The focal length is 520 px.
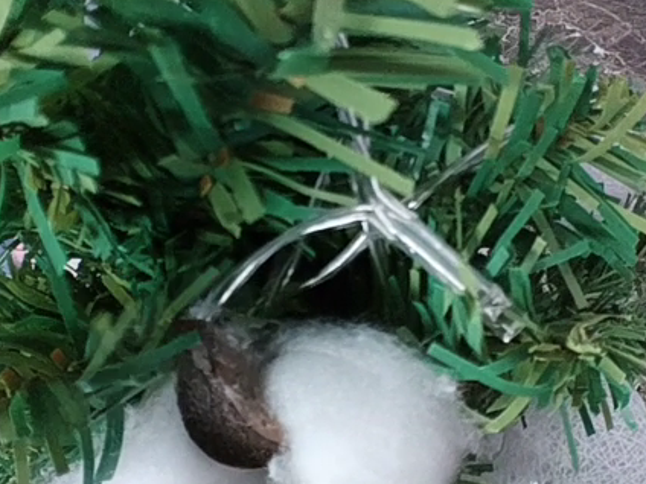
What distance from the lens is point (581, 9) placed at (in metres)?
0.32

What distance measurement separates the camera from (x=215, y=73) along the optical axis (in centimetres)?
6.3

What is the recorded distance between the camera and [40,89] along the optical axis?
0.06 meters

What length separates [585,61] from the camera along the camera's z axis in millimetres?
307

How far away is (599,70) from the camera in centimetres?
30.3

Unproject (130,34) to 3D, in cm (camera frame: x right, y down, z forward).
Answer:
(-2.4, -2.6, 5.8)

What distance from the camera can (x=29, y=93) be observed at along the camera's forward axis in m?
0.06

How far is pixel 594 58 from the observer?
0.30 metres

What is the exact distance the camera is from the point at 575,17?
323mm

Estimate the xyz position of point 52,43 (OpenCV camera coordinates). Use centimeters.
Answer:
(-3.3, -2.5, 5.5)

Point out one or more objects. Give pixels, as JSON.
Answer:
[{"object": "puff ornament", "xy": [364, 434]}, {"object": "brown cap", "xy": [218, 394]}]
